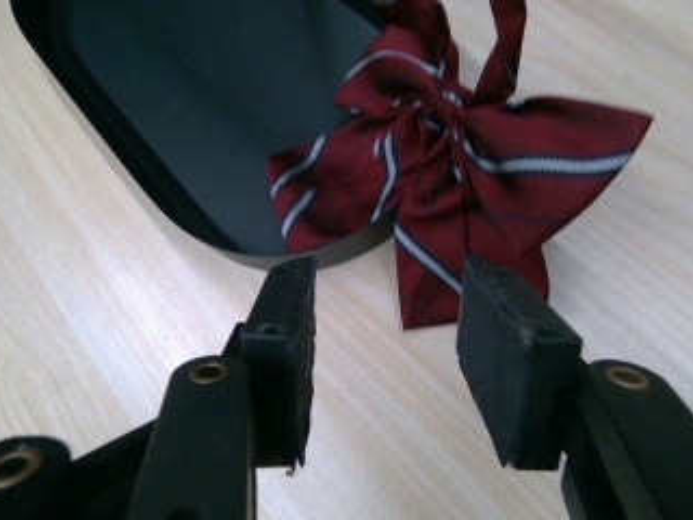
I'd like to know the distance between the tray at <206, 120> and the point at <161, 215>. 58 mm
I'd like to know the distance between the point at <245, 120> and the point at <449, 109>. 120 mm
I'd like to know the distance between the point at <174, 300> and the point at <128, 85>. 134 mm
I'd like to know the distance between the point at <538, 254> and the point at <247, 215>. 136 mm
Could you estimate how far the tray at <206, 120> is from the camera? 255 mm
